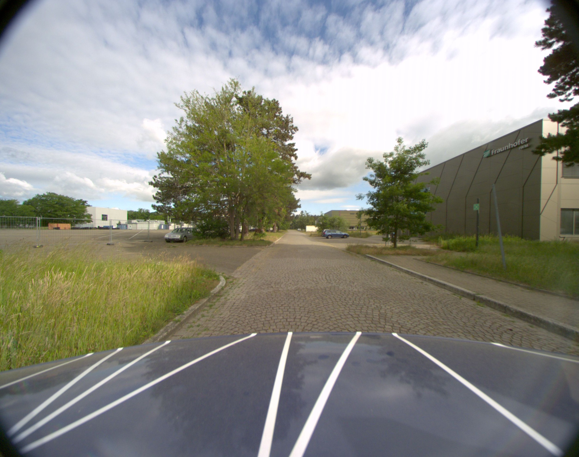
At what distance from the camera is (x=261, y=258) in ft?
38.7

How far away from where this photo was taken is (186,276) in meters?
5.69

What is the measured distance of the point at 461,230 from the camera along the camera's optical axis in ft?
65.3

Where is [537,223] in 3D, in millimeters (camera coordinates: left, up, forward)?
(-19322, 597, 15914)

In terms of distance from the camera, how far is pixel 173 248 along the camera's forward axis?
1569 cm

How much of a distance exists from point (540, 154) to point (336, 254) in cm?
1144

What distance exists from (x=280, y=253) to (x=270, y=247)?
4374 millimetres

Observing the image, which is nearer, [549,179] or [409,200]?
[409,200]

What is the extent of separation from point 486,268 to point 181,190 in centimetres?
2518

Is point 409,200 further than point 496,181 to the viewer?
No

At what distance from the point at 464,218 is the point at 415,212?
15793 millimetres

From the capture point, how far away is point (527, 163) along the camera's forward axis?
54.5 ft

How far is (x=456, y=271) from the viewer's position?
289 inches

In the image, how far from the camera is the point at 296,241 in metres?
25.1

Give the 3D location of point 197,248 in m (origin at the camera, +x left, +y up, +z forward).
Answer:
(7.44, -1.39, 16.23)

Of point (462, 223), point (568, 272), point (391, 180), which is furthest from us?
point (462, 223)

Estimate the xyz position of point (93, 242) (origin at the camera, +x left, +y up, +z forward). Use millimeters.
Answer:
(18642, -1089, 19203)

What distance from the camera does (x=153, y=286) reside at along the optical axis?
12.0ft

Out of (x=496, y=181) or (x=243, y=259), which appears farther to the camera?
(x=496, y=181)

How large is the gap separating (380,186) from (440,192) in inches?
761

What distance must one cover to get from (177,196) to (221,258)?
15.5 meters

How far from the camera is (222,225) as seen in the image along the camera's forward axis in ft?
62.2

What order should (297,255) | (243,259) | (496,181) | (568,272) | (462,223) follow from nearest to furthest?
(568,272), (243,259), (297,255), (496,181), (462,223)
